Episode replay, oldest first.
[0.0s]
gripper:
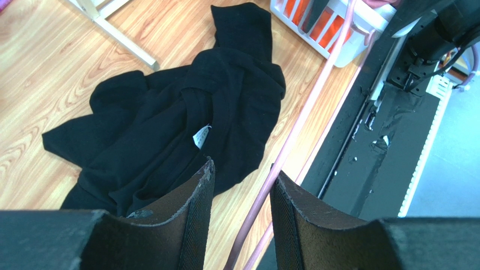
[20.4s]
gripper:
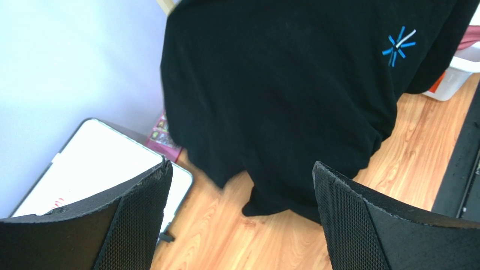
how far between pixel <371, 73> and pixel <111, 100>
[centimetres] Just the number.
59.2
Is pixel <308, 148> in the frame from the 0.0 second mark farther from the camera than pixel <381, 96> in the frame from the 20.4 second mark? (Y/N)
Y
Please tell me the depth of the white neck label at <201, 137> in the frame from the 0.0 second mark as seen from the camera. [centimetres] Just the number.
31.2
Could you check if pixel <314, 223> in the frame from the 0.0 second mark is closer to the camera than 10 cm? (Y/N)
Y
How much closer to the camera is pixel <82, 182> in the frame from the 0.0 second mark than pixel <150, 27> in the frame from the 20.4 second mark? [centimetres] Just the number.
34.3
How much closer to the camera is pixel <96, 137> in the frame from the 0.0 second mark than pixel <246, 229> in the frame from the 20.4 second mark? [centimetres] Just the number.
21.6
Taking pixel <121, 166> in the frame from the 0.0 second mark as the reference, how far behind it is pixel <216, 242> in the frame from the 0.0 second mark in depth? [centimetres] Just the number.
6.3
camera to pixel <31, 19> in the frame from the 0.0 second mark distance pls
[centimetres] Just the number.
40.6
